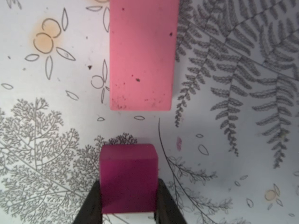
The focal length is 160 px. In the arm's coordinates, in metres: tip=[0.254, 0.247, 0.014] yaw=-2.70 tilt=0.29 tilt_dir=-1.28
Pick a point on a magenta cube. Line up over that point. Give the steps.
Magenta cube: pixel (128, 171)
Spot straight below the gripper: (127, 189)
Offset right in the image ≈ 0.000 m
Offset up in the image ≈ 0.019 m
Image right, in the arm's axes = (cos(yaw), sin(yaw)) = (cos(-2.70), sin(-2.70)) = (-0.904, -0.427)
Image up, in the arm's axes = (-sin(yaw), cos(yaw)) = (0.427, -0.904)
Move = offset right × image right + offset up × image up = 0.000 × (-0.904, -0.427) + 0.019 × (0.427, -0.904) = (0.008, -0.017) m
Goal = tip + move = (0.254, 0.247) + (0.008, -0.017) = (0.262, 0.230) m
Distance to move = √(0.008² + (-0.017)²) = 0.019 m
Lined up already (within 0.02 m)? 0.019 < 0.02, so yes
